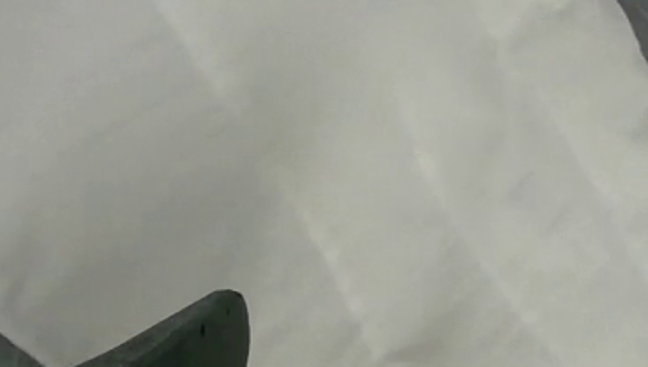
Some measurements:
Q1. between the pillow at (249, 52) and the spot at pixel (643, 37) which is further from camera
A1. My answer is the spot at pixel (643, 37).

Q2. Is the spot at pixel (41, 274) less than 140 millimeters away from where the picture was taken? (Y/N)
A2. N

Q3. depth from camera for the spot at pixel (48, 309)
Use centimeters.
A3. It's roughly 25.5 centimeters from the lens.

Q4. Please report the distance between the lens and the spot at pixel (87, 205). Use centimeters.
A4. Estimated at 26.0 centimeters.

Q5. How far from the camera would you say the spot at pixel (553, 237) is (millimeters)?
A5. I'd estimate 329 millimeters.

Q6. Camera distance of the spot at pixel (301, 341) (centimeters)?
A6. It's 27.8 centimeters away.

